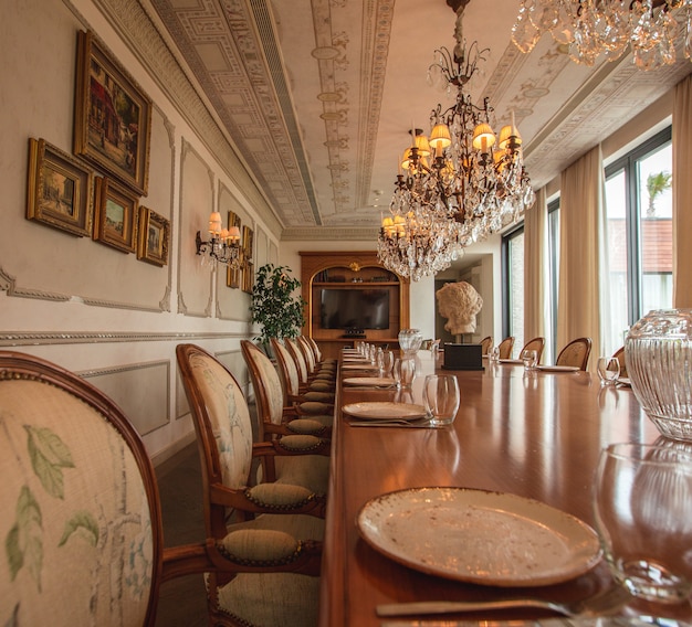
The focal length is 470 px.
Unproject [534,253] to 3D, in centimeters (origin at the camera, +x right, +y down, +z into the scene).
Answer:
(261, -84, 657)

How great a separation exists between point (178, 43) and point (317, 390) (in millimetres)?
2378

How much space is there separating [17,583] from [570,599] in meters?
0.48

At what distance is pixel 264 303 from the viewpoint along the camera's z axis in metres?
6.38

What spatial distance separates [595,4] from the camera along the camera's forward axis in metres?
1.63

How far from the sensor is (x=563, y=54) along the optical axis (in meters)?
3.29

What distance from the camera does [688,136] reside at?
350 cm

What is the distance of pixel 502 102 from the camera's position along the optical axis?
401 centimetres

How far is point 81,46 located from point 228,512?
2.16 meters

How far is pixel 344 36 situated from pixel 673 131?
262 centimetres

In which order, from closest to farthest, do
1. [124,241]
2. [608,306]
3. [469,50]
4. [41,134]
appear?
[41,134]
[124,241]
[469,50]
[608,306]

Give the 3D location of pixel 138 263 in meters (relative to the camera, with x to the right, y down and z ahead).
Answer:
(-1.23, -0.30, 2.82)

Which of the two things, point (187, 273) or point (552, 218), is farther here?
point (552, 218)

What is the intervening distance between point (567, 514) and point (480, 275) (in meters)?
9.23

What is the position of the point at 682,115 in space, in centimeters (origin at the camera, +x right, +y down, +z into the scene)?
(251, -148, 354)

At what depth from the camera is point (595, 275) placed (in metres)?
4.96

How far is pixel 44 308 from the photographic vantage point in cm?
196

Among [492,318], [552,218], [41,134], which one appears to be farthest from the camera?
[492,318]

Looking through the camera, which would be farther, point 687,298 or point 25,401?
point 687,298

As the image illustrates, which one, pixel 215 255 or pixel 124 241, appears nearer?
pixel 124 241

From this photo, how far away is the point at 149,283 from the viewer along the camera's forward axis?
2988 mm

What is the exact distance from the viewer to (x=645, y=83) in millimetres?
3604

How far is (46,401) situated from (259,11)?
2901mm
